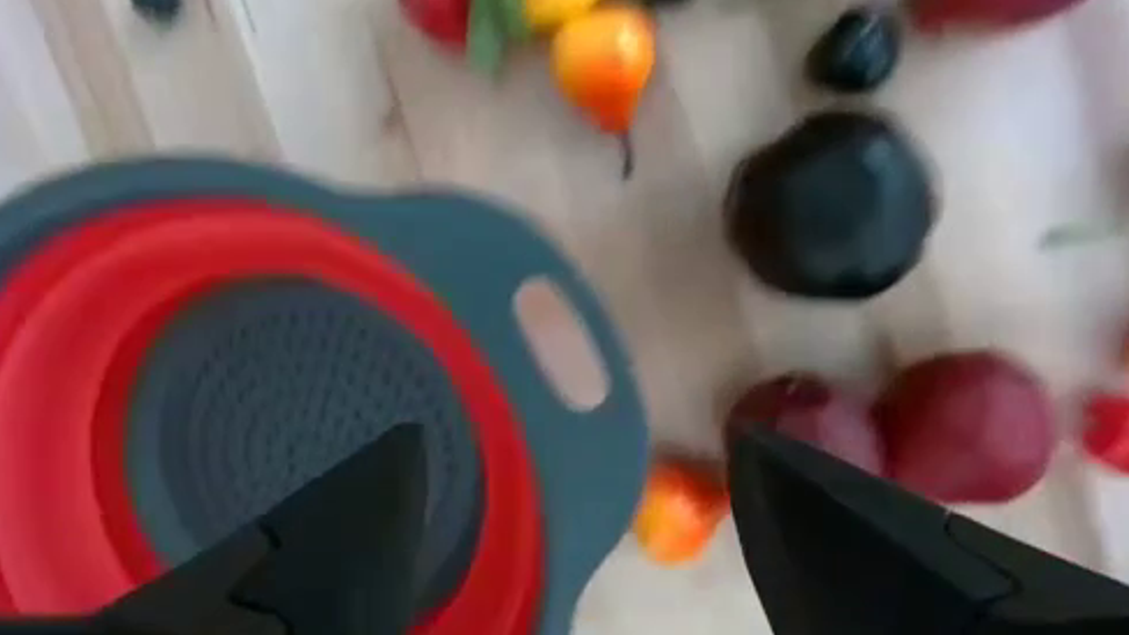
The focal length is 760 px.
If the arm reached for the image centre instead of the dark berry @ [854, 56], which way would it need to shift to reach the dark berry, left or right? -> right
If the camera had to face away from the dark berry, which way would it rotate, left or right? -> left
